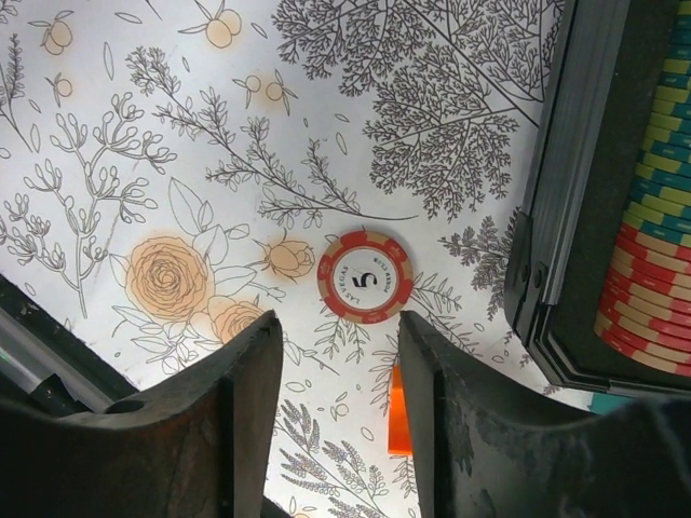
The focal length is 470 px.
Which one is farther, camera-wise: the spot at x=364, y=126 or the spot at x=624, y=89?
the spot at x=364, y=126

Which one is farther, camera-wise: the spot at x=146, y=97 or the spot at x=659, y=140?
the spot at x=146, y=97

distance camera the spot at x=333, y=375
~20.9cm

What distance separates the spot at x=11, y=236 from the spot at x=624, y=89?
~24.4cm

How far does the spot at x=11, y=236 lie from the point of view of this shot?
~20.9cm

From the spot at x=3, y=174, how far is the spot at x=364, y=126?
~15.9cm

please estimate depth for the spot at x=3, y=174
~20.3cm

